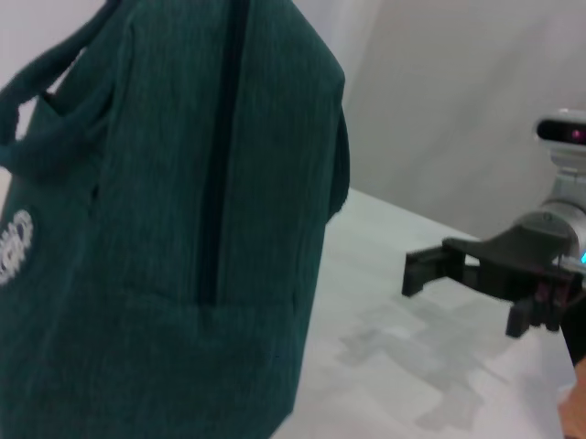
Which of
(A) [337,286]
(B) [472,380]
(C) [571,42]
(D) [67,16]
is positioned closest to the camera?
(B) [472,380]

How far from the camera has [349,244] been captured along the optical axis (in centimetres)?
60.6

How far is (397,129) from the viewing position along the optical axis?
5.284ft

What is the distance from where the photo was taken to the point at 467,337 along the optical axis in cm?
47.4

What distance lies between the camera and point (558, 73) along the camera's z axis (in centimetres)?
151.2

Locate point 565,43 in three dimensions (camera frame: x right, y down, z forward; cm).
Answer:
(73.5, -47.5, 149.1)

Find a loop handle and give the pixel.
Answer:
(46,91)

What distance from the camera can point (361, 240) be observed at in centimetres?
62.6

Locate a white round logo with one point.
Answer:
(15, 248)

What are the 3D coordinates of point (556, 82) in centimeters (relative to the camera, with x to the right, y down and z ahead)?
(72.3, -37.7, 151.8)

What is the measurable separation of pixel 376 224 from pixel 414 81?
974mm

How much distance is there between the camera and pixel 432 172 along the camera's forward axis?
1.63 m

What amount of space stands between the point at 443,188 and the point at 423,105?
0.25 metres

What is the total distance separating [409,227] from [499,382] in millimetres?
359

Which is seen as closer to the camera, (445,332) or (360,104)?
(445,332)

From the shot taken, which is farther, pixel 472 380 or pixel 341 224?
pixel 341 224

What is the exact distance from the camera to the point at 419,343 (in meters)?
0.44

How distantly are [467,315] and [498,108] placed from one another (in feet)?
3.90

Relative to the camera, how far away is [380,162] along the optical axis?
5.394 feet
